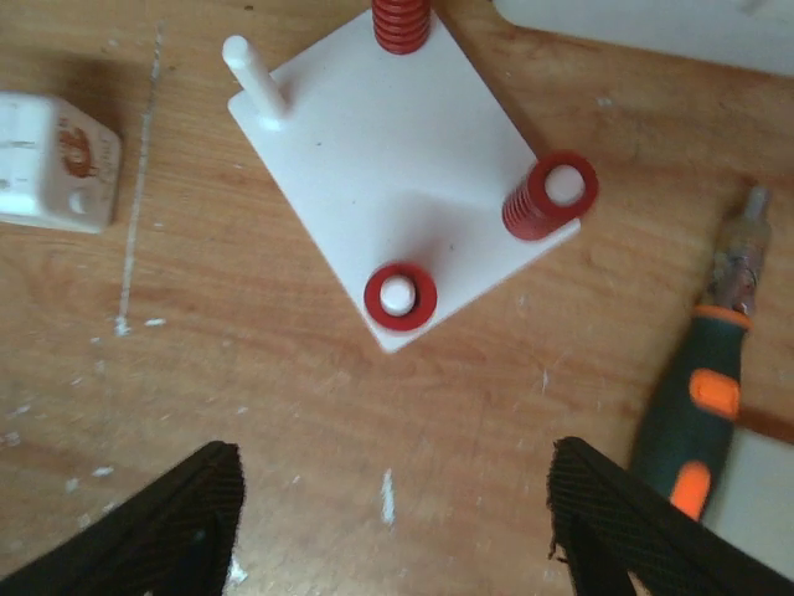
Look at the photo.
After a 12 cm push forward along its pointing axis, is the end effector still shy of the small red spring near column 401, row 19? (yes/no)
yes
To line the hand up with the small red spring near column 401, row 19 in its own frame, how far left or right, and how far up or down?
left 0.1 cm, up 8.7 cm
